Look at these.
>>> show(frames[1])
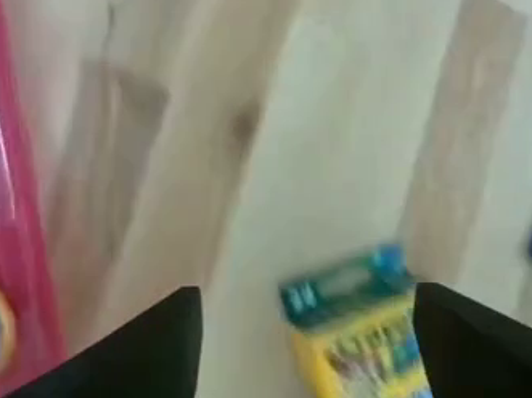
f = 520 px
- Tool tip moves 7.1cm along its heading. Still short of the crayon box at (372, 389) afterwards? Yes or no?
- yes
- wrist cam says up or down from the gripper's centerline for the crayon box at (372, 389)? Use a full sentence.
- To line up on the crayon box at (372, 389), the camera view shows the gripper should go down.
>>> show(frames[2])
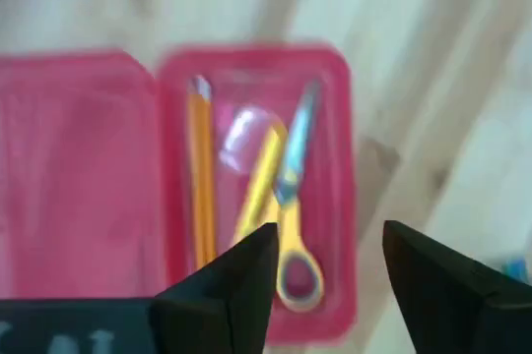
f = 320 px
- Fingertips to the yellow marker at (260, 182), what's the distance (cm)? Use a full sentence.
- From the end effector fingertips to the yellow marker at (260, 182) it is 15.2cm.
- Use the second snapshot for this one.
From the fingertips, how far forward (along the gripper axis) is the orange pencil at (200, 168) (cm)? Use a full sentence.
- The along-axis distance from the fingertips to the orange pencil at (200, 168) works out to 14.7cm.
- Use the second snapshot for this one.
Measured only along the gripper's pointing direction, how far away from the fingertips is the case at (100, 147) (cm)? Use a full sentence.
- The fingertips would come level with the case at (100, 147) after a forward move of 15.1cm.
